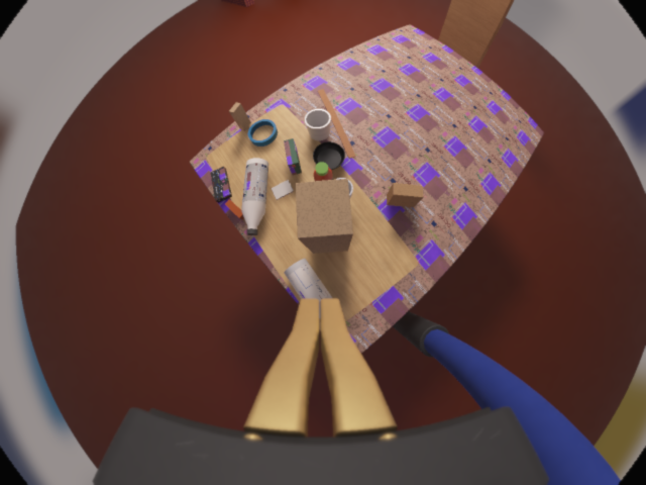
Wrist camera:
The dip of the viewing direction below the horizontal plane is 80 degrees.
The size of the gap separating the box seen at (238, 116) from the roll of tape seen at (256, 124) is 0.026 meters.
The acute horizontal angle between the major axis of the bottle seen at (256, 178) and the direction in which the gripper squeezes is 90 degrees.
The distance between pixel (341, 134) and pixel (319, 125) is 0.078 meters.
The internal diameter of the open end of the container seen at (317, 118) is 0.066 meters.
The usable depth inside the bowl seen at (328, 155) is 0.021 meters.
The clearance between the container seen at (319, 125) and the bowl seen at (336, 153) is 0.024 meters.
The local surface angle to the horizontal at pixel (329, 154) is 2 degrees.
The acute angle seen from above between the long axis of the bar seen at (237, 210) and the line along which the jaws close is 41 degrees.
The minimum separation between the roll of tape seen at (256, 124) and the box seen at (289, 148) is 0.066 meters.
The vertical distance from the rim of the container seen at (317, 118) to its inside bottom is 0.068 meters.
